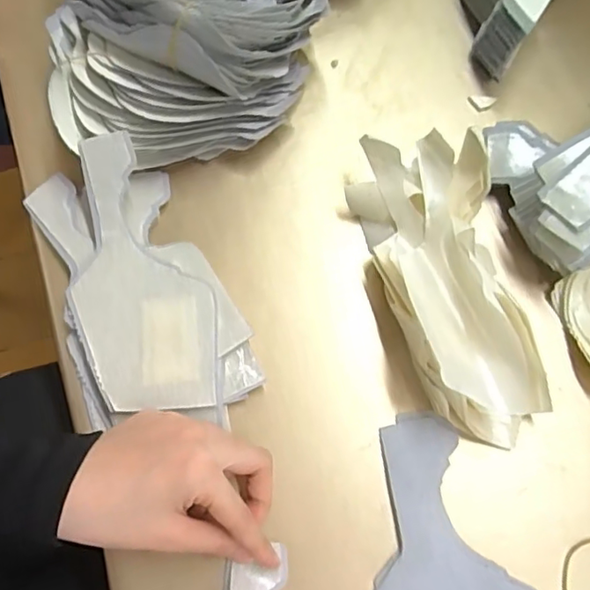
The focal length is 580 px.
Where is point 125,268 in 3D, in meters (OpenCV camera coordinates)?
(-0.111, -0.017, 0.372)

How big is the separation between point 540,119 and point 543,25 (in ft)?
0.24

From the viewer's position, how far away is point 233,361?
36.0 centimetres

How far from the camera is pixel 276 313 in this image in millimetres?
385

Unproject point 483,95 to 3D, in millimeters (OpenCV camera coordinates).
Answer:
(135, -142, 434)

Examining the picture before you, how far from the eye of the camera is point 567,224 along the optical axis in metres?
0.35

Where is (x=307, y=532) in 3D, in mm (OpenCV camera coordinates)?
(7, 143, 338)

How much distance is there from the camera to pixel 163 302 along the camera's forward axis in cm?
36.5

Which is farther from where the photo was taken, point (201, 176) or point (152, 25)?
point (201, 176)

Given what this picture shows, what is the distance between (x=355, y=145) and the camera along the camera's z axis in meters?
0.42

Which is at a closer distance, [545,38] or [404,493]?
[404,493]

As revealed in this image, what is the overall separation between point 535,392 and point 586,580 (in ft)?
0.36

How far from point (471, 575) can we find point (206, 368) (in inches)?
7.67

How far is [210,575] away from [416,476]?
0.14m

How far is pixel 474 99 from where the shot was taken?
1.427 ft

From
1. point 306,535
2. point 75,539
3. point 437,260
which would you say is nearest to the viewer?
point 75,539

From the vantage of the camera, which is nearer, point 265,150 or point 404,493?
point 404,493

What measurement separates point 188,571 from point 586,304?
11.58 inches

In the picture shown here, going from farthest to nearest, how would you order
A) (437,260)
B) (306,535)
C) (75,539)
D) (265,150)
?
(265,150), (437,260), (306,535), (75,539)

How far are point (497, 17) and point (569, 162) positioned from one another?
0.12m

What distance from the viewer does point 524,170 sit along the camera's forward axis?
39.8 centimetres

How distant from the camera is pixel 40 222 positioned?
0.39 metres

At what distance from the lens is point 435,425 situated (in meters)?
0.35
